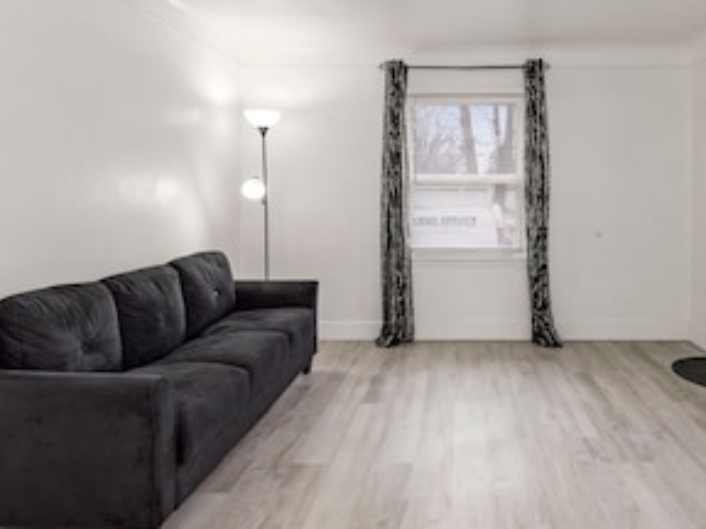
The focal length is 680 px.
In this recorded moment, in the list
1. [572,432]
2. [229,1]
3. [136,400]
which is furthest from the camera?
[229,1]

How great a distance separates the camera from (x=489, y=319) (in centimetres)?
585

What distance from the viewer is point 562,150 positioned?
558 cm

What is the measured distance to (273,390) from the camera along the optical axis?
12.6 ft

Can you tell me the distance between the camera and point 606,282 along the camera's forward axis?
18.5ft

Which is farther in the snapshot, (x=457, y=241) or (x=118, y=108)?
(x=457, y=241)

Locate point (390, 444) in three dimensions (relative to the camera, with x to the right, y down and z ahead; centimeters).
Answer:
(22, 90, 355)

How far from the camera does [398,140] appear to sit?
5.63 meters

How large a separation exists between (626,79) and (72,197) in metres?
4.28

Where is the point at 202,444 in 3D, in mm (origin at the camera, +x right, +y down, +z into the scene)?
(-551, 688, 2872)

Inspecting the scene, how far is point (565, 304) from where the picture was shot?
5.72m

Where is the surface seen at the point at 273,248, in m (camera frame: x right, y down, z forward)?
(-0.63, -0.16, 6.16)

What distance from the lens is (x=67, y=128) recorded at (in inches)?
141

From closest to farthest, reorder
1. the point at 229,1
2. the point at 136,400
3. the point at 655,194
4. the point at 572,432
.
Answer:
the point at 136,400
the point at 572,432
the point at 229,1
the point at 655,194

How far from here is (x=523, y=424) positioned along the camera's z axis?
371 centimetres

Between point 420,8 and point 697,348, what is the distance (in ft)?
11.3

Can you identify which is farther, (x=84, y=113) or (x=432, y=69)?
(x=432, y=69)

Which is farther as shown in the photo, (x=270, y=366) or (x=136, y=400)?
(x=270, y=366)

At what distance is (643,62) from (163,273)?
4109mm

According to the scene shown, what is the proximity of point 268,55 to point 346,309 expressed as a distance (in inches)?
89.5

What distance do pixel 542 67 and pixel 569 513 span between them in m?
3.88

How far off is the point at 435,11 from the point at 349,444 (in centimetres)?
282

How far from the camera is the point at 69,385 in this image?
8.59 feet
